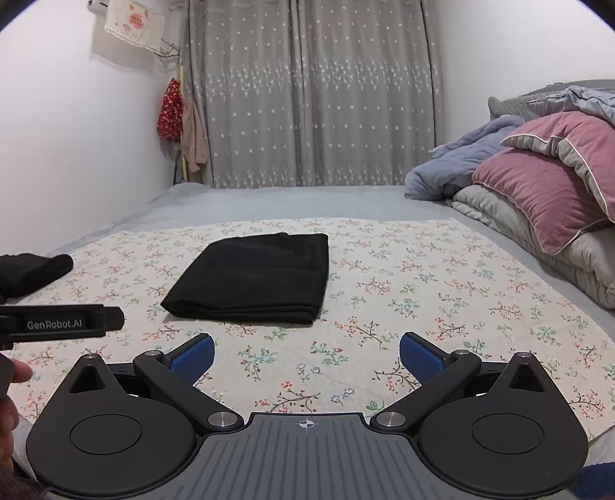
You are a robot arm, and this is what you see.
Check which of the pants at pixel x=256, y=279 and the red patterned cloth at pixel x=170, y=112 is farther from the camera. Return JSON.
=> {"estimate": "red patterned cloth"}
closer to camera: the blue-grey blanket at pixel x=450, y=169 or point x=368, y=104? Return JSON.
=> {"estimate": "blue-grey blanket at pixel x=450, y=169"}
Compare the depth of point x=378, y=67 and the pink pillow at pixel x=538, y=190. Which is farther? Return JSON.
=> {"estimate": "point x=378, y=67"}
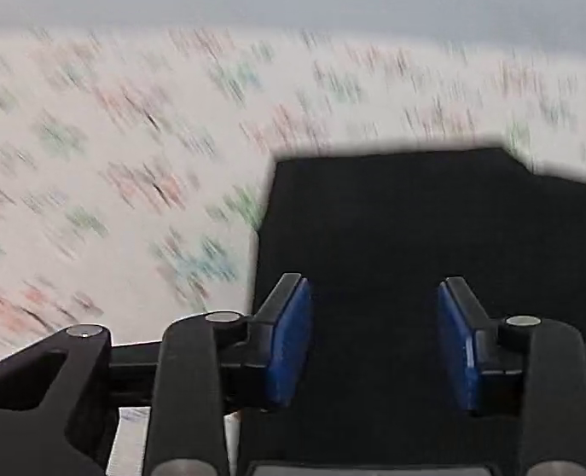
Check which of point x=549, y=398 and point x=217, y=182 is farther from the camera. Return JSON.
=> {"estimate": "point x=217, y=182"}
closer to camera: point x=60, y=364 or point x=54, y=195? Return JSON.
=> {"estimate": "point x=60, y=364"}
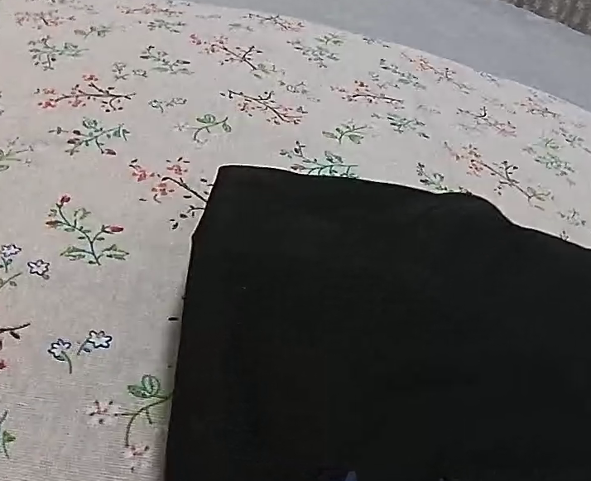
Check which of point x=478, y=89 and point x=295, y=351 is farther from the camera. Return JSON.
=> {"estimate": "point x=478, y=89"}
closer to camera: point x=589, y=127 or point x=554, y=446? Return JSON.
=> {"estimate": "point x=554, y=446"}
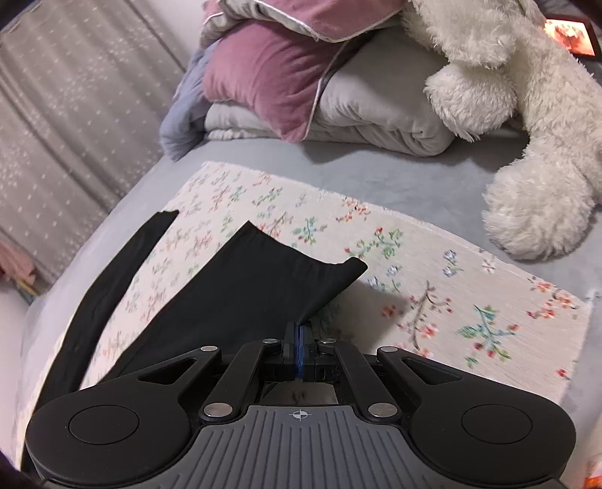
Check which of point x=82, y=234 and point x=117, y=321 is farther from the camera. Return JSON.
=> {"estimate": "point x=82, y=234"}
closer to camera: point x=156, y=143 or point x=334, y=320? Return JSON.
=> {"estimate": "point x=334, y=320"}
